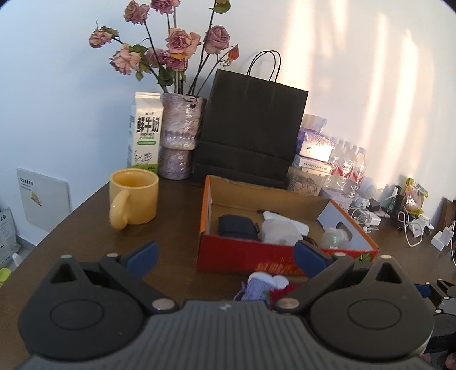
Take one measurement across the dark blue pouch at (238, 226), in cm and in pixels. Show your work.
True span ≈ 7.8 cm
Edges: (218, 224), (259, 229)
Span in the image = √((259 − 218)² + (229 − 224)²) = 41 px
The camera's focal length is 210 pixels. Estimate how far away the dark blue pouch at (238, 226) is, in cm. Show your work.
Distance = focal length × true span ÷ span in the image = 210 × 7.8 ÷ 41 = 40.0 cm
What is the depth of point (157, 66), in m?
0.487
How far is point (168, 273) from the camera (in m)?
0.283
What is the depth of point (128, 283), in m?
0.068
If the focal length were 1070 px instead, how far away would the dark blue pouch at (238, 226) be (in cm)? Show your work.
Distance = focal length × true span ÷ span in the image = 1070 × 7.8 ÷ 41 = 203.6 cm
